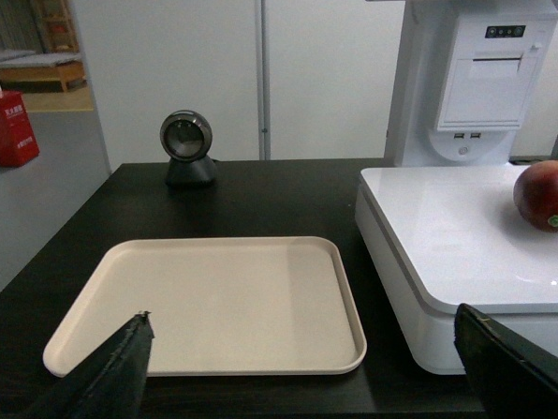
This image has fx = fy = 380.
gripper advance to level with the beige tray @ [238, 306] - 24.6 cm
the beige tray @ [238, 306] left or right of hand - left
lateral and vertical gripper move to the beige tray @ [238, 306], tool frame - left: 4.0 cm, then down: 21.5 cm
